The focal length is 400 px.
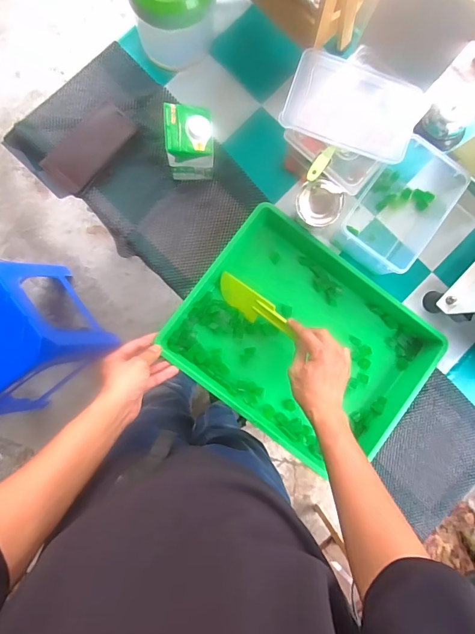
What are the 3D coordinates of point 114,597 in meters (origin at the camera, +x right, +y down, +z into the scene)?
(-0.076, 0.173, 0.244)

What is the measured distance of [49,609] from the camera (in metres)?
0.23

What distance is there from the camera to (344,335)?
0.69m

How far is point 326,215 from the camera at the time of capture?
59.9 centimetres

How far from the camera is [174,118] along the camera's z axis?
580mm

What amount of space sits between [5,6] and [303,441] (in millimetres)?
1629

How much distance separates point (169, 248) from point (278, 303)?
21.0 centimetres

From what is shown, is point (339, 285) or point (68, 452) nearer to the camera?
point (68, 452)

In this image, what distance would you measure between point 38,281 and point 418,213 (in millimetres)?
1158

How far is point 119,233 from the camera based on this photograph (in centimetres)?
67.8

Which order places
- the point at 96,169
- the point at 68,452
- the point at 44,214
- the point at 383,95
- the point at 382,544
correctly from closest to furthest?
the point at 382,544 → the point at 68,452 → the point at 383,95 → the point at 96,169 → the point at 44,214

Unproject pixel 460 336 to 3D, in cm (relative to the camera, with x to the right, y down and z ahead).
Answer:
(40.2, 3.5, 71.2)

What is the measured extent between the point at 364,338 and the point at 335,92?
392mm

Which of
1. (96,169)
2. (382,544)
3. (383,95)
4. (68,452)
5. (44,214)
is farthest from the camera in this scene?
(44,214)

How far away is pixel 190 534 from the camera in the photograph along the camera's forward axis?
31.7cm

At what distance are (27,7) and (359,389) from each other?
158.8 cm

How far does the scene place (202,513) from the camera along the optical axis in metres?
0.35

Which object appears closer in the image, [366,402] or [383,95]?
[383,95]

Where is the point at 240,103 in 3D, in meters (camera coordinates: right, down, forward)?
(0.006, -0.382, 0.710)

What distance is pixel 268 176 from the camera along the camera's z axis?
0.73 meters

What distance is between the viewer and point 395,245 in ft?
2.30

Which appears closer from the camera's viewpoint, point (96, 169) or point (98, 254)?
point (96, 169)

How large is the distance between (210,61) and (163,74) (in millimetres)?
87
